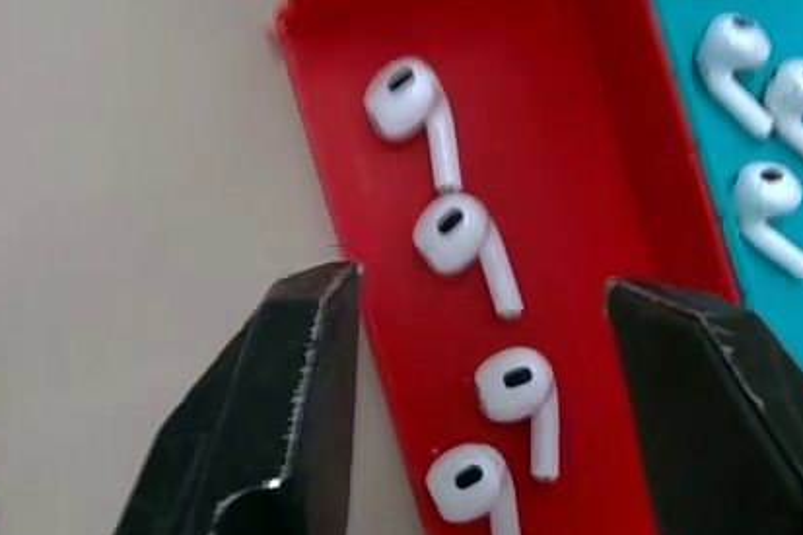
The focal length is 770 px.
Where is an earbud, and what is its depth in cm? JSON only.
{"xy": [467, 479], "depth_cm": 17.3}
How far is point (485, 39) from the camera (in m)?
0.19
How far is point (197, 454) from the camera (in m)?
0.06
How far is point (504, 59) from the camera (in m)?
0.19
